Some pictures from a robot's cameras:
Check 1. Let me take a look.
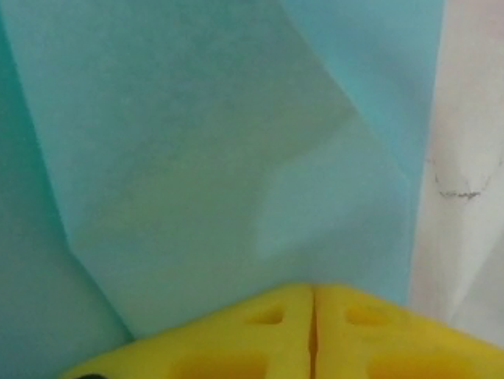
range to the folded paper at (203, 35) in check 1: 7 centimeters.
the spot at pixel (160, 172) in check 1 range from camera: 7 centimeters.
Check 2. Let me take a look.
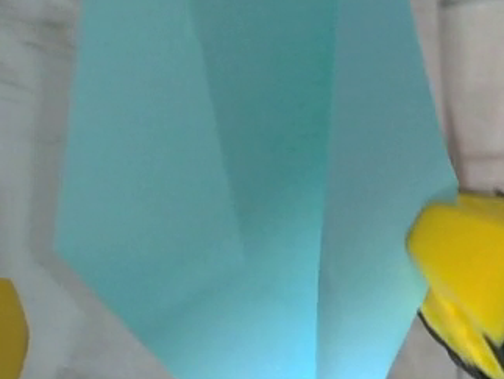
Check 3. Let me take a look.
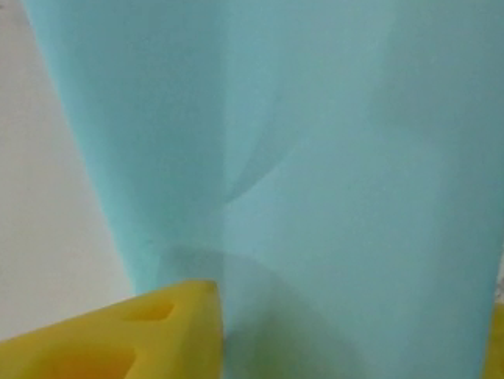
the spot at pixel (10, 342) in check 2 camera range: 10 centimeters.
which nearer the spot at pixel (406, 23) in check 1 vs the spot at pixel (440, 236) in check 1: The spot at pixel (406, 23) in check 1.
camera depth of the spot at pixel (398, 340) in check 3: 8 centimeters.
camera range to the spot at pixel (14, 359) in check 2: 10 centimeters.
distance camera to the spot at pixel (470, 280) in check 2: 17 centimeters.
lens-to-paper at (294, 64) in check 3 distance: 11 centimeters.
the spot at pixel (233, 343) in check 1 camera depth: 7 centimeters.
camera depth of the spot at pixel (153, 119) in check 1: 7 centimeters.
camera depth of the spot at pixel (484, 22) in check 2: 80 centimeters.
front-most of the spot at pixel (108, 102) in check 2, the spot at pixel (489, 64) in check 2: The spot at pixel (108, 102) in check 2.
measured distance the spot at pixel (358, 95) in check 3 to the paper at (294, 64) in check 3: 2 centimeters.
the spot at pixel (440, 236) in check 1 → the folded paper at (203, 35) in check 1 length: 8 centimeters.
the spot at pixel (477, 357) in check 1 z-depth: 7 centimeters.
